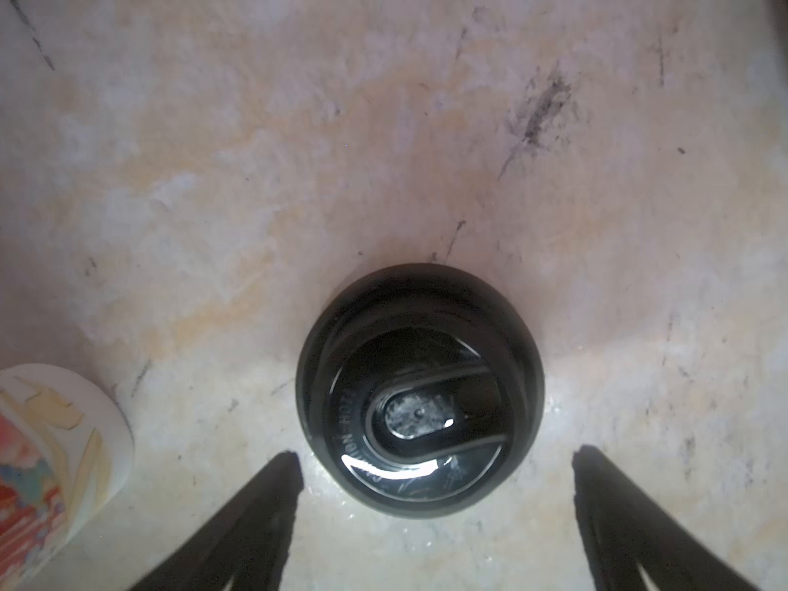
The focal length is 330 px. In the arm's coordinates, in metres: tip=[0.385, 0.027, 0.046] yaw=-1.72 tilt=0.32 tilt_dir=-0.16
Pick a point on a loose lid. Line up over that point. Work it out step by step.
Loose lid: at (420, 389)
Spot straight below the gripper: (435, 452)
Error right in the picture ≈ -0.005 m
Error up in the picture ≈ 0.019 m
Picture right, in the arm's axes = (cos(yaw), sin(yaw)) = (cos(-1.72), sin(-1.72)) = (-0.149, -0.989)
Picture up, in the arm's axes = (-sin(yaw), cos(yaw)) = (0.989, -0.149)
Move = error right * picture right + error up * picture up = -0.005 * (-0.149, -0.989) + 0.019 * (0.989, -0.149) = (0.020, 0.002) m
Target = tip + move = (0.385, 0.027) + (0.020, 0.002) = (0.405, 0.029) m
Distance to move = sqrt(0.020^2 + 0.002^2) = 0.02010 m
Already lined up (within 0.02 m)? 0.02010 >= 0.02, so no
